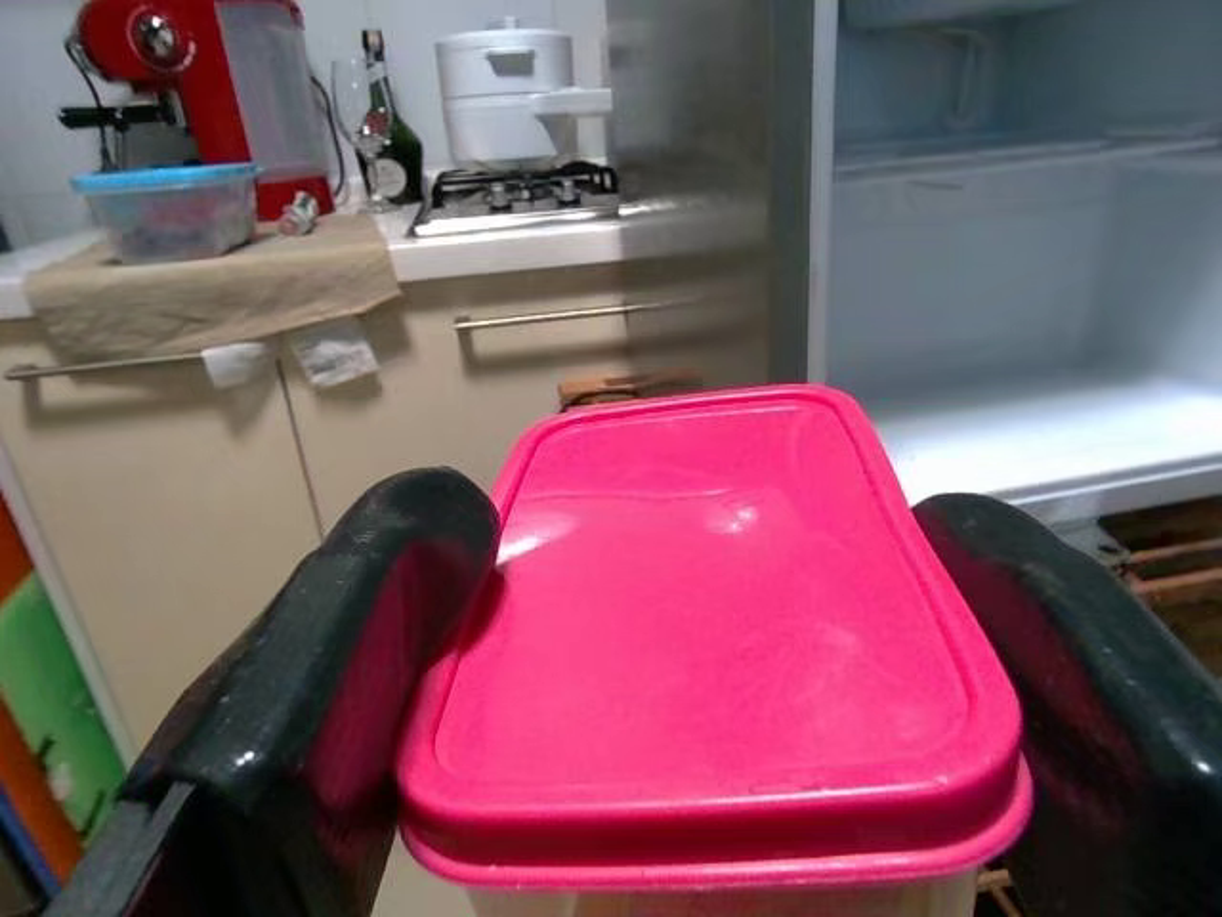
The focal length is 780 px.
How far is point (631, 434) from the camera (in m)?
0.131
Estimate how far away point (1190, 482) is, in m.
0.514
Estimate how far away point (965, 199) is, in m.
0.600
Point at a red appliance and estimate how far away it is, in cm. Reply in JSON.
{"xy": [231, 56], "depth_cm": 93.4}
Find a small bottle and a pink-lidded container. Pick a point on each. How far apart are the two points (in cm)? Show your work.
Small bottle: at (401, 161), depth ≈ 110.3 cm
Pink-lidded container: at (718, 696), depth ≈ 7.6 cm
Offset in the image plane ≈ 54.8 cm
Depth offset = 110.3 - 7.6 = 102.7 cm
Total distance = √(offset in the image plane² + depth offset²) = √(54.8² + 102.7²) = 116.4 cm
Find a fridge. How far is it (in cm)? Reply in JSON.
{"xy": [965, 190], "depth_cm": 59.4}
